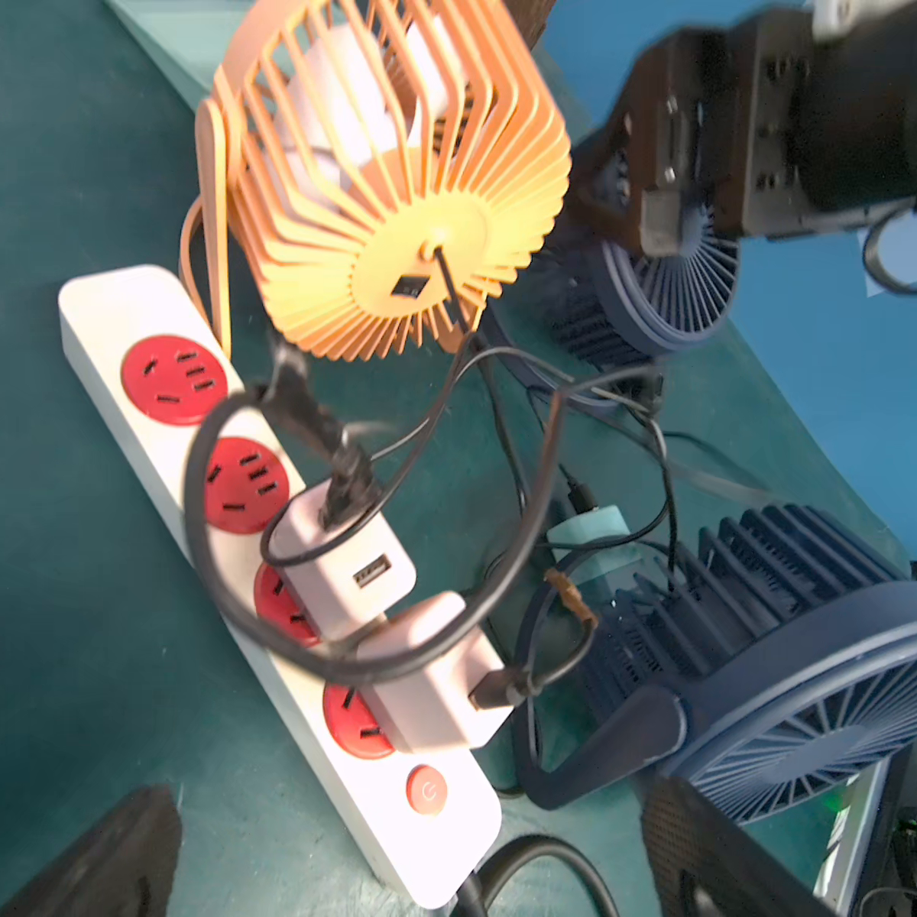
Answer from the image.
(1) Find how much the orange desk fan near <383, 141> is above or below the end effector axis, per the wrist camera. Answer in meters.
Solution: up 0.102
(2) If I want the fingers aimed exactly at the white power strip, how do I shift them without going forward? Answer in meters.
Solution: left 0.104; up 0.055
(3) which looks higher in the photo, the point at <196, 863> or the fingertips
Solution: the fingertips
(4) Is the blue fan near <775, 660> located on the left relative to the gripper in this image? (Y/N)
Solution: N
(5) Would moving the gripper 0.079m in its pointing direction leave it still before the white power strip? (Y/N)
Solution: Y
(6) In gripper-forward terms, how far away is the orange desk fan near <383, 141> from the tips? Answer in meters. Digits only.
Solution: 0.118
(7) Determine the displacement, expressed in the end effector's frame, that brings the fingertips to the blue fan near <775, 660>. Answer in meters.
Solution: right 0.113; down 0.033; forward 0.056
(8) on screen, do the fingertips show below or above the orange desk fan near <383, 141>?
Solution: below
